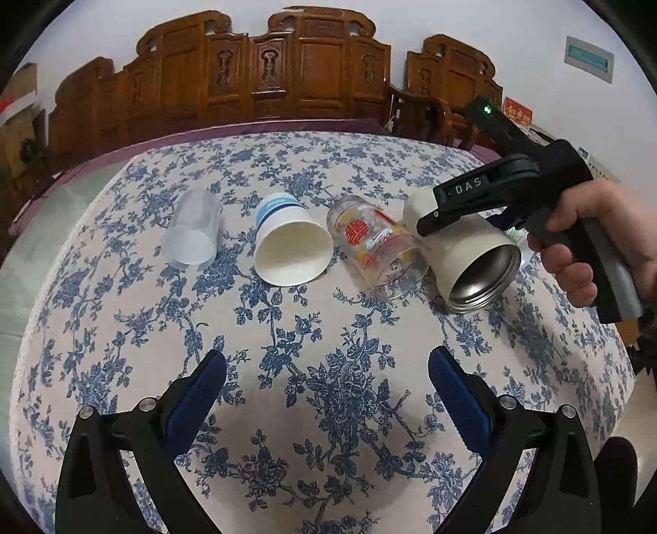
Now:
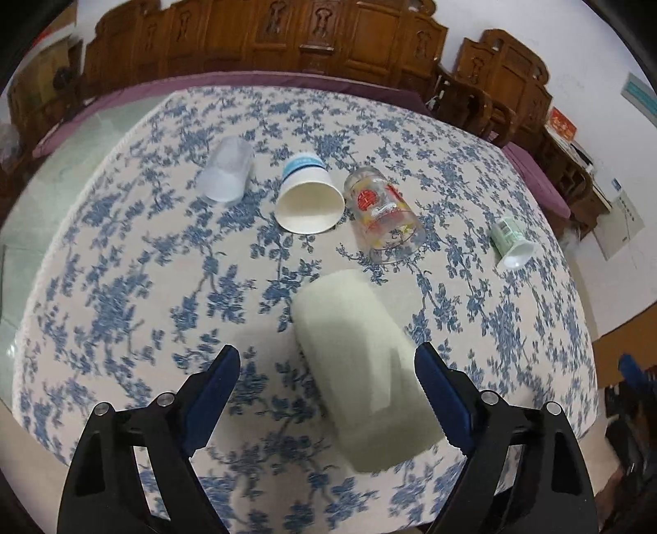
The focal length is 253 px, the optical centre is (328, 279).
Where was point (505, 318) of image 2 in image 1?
[528, 322]
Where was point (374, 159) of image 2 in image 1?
[350, 189]
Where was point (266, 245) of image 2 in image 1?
[252, 307]
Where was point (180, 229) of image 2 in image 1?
[154, 302]
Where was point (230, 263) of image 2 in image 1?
[215, 335]
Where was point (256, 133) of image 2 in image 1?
[221, 185]
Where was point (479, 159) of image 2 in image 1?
[453, 167]
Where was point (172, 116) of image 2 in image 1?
[134, 180]
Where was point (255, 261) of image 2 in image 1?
[243, 328]
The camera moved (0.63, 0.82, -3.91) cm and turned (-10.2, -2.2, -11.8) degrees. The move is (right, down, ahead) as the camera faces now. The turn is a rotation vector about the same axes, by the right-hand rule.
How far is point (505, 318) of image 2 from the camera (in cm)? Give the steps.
In image 1: (528, 322)
Lens distortion: too large to triangulate
Estimated depth ≈ 27.5 cm
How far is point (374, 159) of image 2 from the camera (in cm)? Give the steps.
In image 1: (350, 189)
Lens distortion: too large to triangulate
Estimated depth ≈ 38.1 cm
